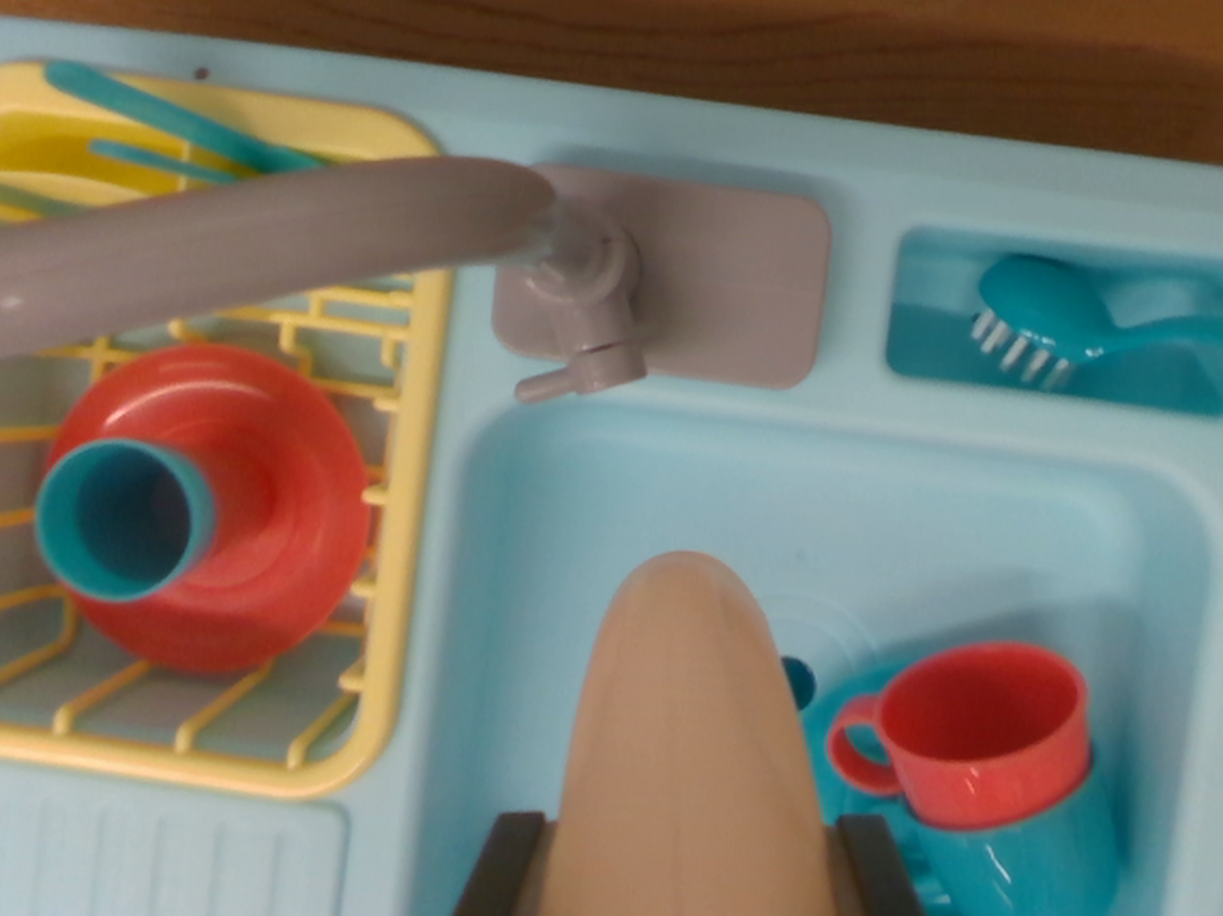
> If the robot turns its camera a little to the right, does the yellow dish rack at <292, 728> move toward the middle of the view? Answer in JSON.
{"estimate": "no"}
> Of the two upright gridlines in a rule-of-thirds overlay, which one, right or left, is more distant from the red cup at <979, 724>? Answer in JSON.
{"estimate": "left"}
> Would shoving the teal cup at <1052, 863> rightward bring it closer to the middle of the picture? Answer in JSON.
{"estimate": "no"}
